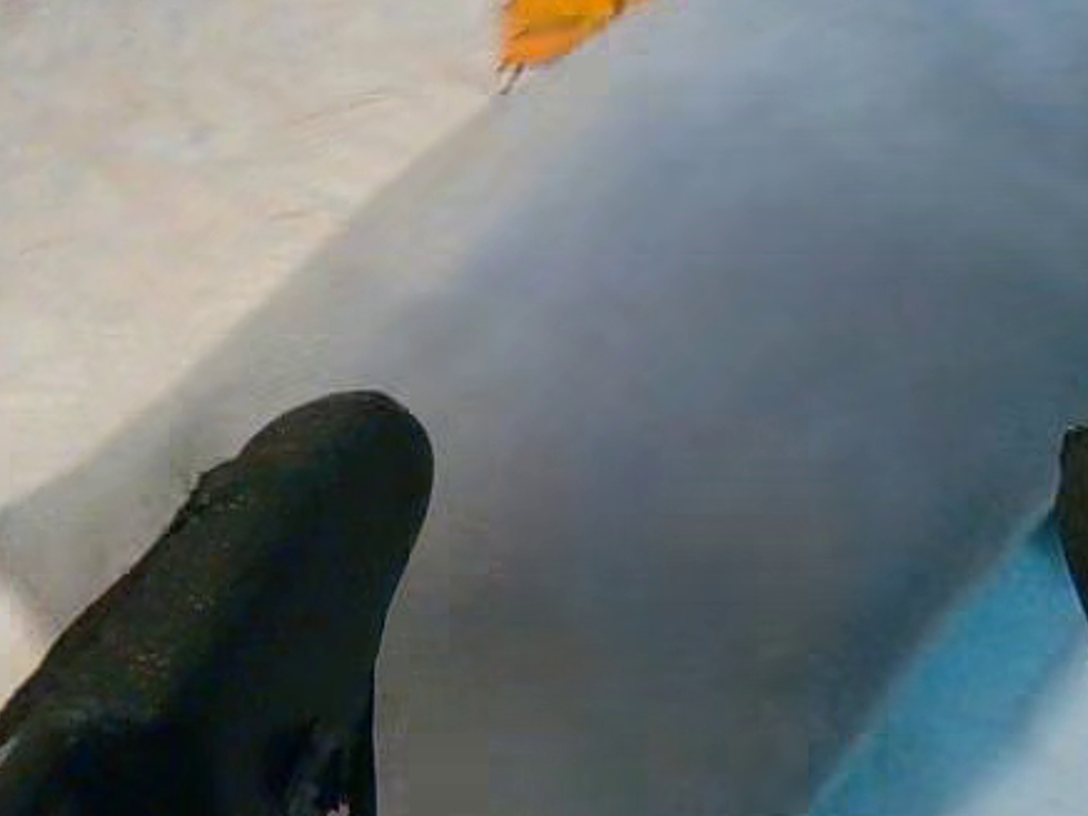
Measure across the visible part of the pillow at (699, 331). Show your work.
Actual span: about 18.4 cm
Edge pixels: (496, 103), (945, 605)
Span in the image = sqrt((945 - 496)^2 + (605 - 103)^2) = 674 px
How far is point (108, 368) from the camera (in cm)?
52.9
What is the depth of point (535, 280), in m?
0.233
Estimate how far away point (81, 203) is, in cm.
68.3
